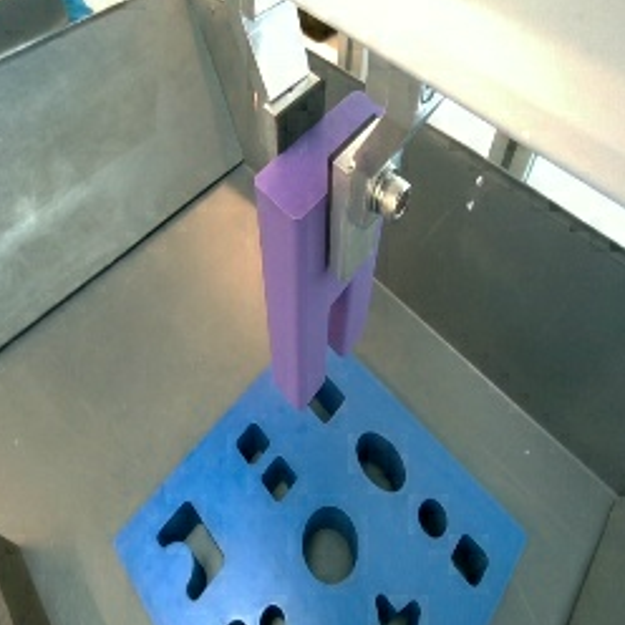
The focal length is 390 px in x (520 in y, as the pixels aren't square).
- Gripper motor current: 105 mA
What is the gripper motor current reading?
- The gripper motor current is 105 mA.
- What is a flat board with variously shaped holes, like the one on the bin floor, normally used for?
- Fitting matching shapes into holes
- Range to point (69,422)?
- 396 mm.
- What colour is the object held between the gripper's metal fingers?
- Purple
- the depth at the bar at pixel (301,280)?
- 139 mm.
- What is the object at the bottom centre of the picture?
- It is a blue board with holes of different shapes cut in it.
